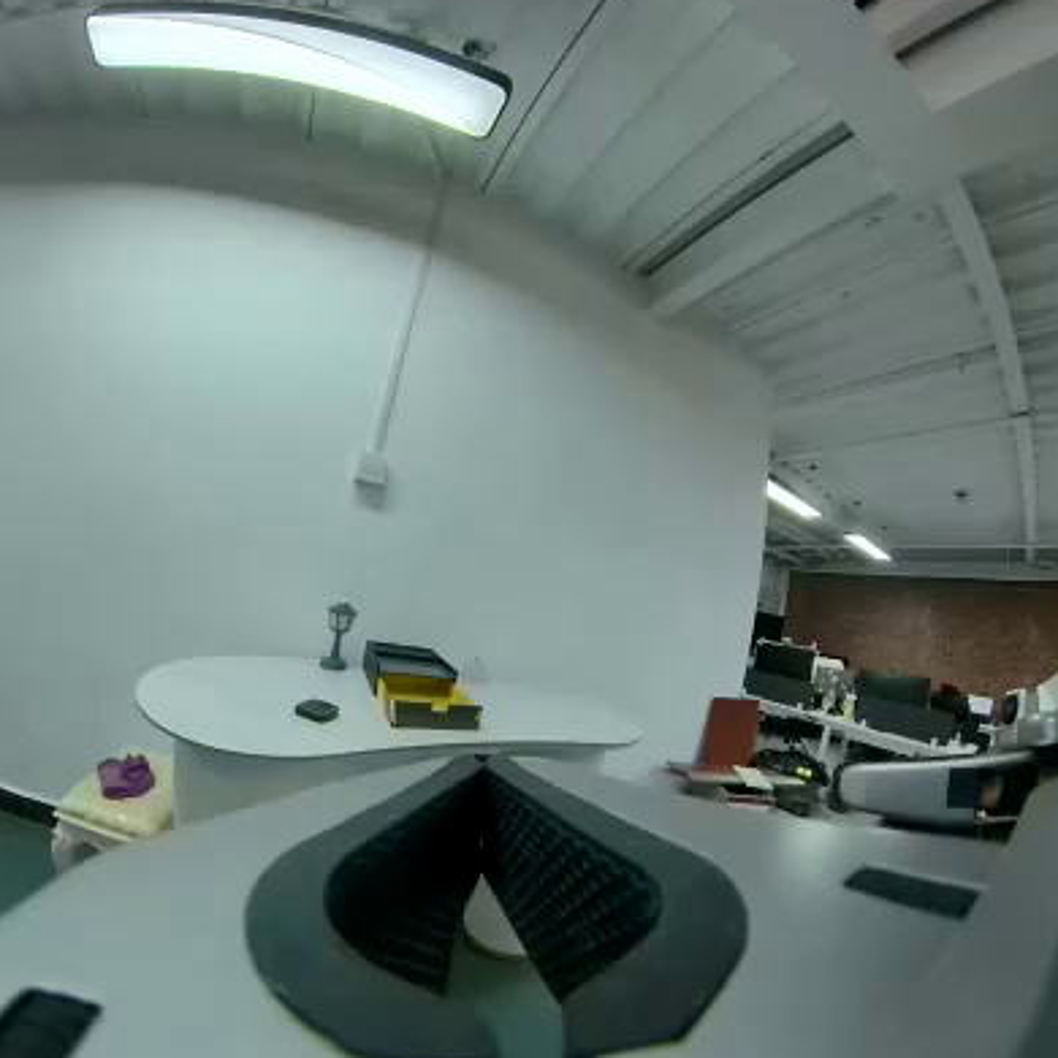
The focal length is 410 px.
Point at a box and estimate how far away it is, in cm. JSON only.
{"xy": [416, 665], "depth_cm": 106.3}
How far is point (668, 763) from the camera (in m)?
1.68
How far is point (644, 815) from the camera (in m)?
0.08
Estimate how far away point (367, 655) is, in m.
1.11
